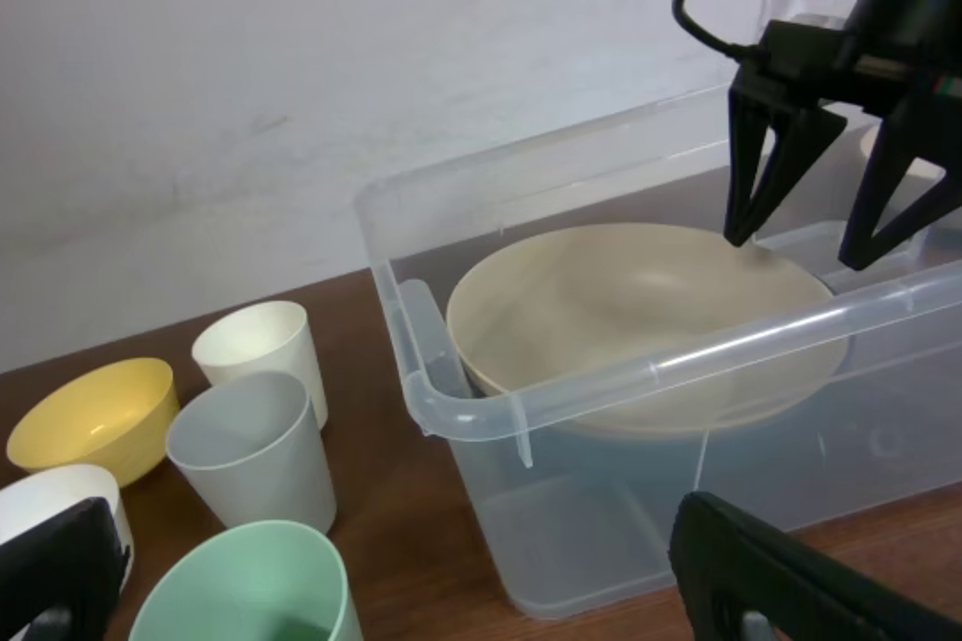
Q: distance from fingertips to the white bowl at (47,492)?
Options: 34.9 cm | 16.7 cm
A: 34.9 cm
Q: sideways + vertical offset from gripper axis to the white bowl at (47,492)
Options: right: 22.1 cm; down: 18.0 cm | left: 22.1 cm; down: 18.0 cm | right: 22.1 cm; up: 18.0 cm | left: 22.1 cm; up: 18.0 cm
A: left: 22.1 cm; down: 18.0 cm
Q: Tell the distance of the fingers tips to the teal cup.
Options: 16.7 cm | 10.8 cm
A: 16.7 cm
